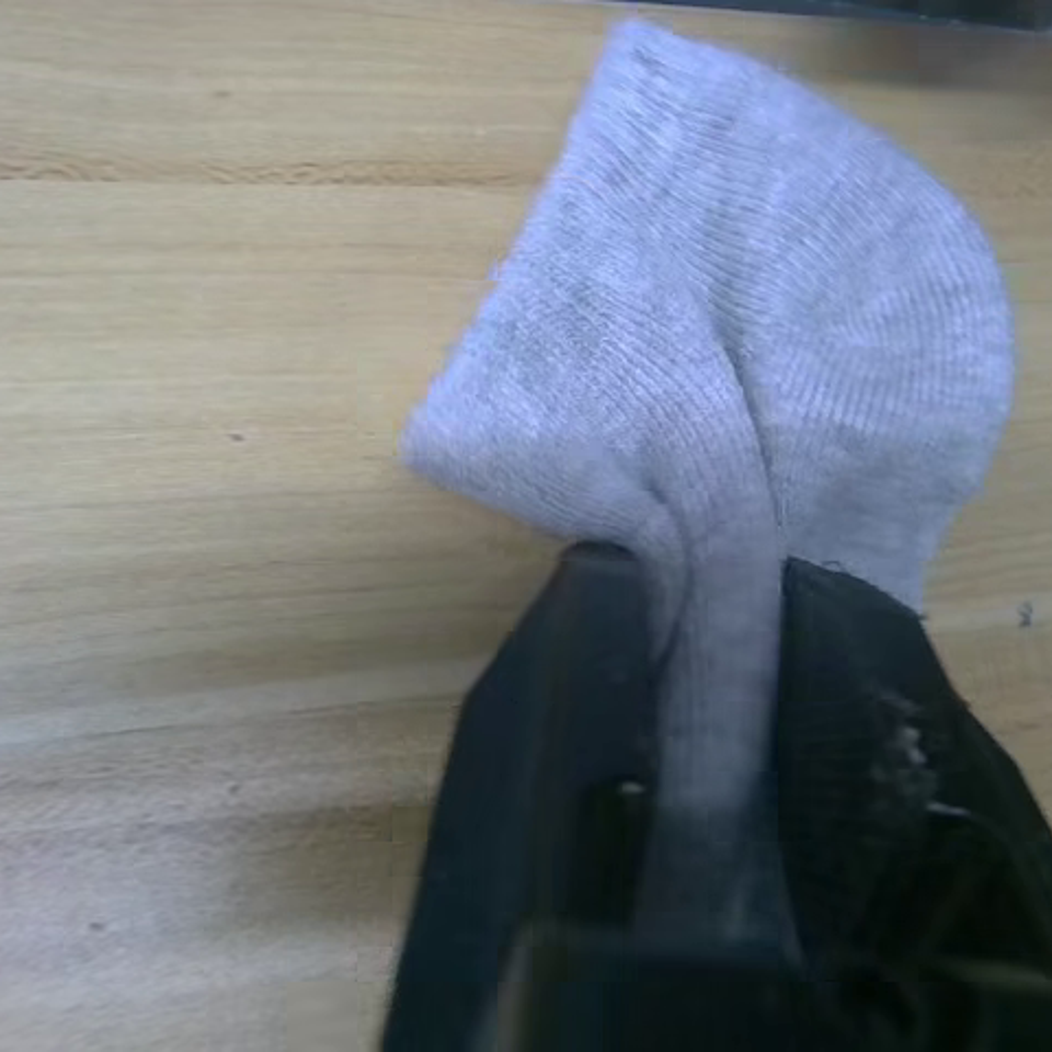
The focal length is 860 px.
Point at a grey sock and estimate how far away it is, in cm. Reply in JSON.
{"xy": [735, 395], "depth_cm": 9.6}
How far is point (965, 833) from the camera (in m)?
0.063
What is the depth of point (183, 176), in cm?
12.6
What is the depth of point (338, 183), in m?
0.132
